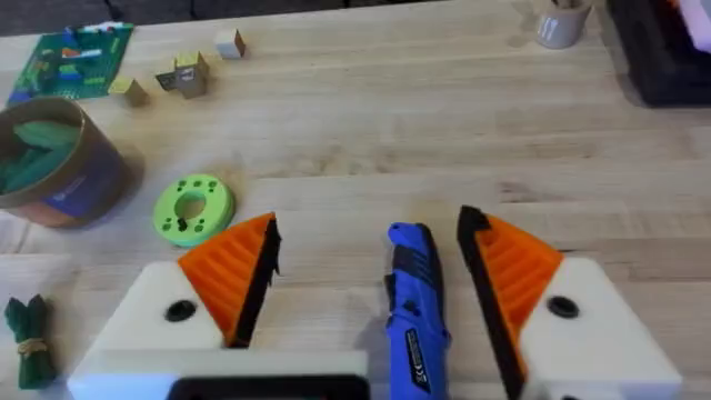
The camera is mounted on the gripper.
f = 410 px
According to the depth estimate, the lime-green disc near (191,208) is 19 inches from the camera.
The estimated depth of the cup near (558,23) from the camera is 21 inches.
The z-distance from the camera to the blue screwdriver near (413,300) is 15 inches.
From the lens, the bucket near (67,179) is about 17 inches away.
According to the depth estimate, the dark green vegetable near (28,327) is 17 inches from the camera.
